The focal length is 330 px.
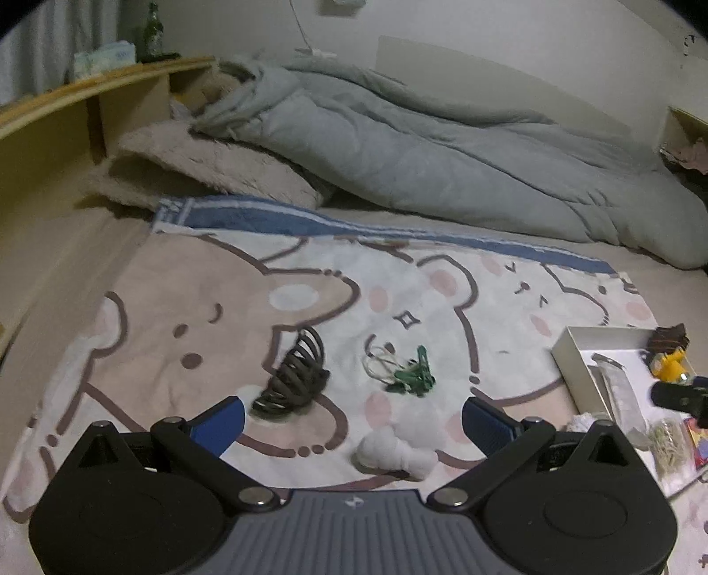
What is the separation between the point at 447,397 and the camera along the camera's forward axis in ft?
1.139

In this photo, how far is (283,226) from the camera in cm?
51.9

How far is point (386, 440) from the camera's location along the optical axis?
266mm

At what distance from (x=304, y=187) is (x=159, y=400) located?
0.460m

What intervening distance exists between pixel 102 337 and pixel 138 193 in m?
0.348

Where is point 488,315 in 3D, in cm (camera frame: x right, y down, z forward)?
(19.2, -1.1, 44.1)

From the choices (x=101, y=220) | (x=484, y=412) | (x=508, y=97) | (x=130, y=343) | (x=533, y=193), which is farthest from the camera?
(x=508, y=97)

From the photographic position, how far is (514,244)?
59.9 centimetres

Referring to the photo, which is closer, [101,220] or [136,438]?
[136,438]

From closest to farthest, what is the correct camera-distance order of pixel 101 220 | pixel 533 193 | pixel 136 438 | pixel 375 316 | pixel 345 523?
pixel 345 523 → pixel 136 438 → pixel 375 316 → pixel 101 220 → pixel 533 193

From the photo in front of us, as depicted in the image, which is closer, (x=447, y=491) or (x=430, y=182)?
(x=447, y=491)

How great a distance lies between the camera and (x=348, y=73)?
2.201 feet

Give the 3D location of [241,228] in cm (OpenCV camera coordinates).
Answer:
(-18.1, -15.3, 50.3)

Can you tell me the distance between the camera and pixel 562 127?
32.13 inches

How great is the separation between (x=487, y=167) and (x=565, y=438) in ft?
2.391

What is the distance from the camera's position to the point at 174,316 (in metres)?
0.362

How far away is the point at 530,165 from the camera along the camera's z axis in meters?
0.660

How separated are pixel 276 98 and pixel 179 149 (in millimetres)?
193

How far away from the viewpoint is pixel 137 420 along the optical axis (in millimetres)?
258

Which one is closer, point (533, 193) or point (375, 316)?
point (375, 316)

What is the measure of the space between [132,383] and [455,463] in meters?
0.334

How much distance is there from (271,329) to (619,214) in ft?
3.096

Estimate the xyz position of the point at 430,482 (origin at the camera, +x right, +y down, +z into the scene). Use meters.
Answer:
(0.071, 0.145, 0.271)
